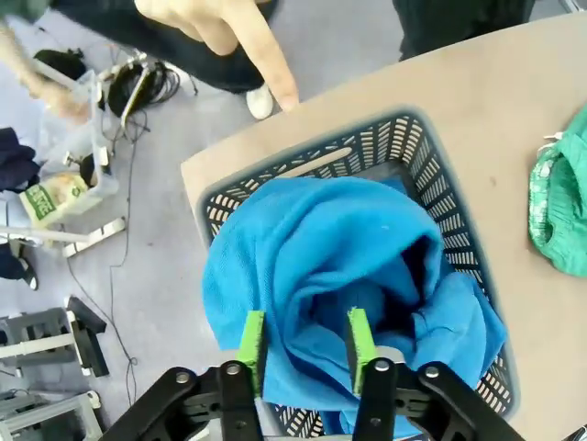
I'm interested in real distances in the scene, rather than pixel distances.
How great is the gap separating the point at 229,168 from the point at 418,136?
245 millimetres

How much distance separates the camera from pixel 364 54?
1.283 metres

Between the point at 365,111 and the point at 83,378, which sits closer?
the point at 365,111

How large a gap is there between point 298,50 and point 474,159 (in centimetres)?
123.3

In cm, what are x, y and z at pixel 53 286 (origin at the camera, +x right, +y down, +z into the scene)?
(-147.0, 38.2, 163.9)

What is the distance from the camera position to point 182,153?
1441mm

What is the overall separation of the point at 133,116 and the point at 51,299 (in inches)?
48.20

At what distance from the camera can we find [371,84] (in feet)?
1.295

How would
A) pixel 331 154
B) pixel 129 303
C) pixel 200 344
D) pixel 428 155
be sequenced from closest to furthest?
pixel 428 155
pixel 331 154
pixel 200 344
pixel 129 303

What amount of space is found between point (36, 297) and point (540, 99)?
2.530m

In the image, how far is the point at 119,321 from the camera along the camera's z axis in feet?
4.855

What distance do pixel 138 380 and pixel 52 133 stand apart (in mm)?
1550

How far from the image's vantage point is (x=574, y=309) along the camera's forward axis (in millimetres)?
309

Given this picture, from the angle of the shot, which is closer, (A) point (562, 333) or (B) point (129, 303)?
(A) point (562, 333)

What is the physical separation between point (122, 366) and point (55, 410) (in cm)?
46.6

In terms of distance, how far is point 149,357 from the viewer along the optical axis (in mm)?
1422

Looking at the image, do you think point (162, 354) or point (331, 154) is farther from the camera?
point (162, 354)

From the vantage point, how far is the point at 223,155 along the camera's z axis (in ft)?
1.418

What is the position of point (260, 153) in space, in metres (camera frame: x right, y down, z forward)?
(-0.042, -0.089, 0.419)

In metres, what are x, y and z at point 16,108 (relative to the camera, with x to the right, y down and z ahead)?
(-2.365, -0.974, 1.987)

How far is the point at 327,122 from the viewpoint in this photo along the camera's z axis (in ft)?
1.325

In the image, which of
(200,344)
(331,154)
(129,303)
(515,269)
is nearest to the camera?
(331,154)

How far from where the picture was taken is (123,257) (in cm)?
149.0
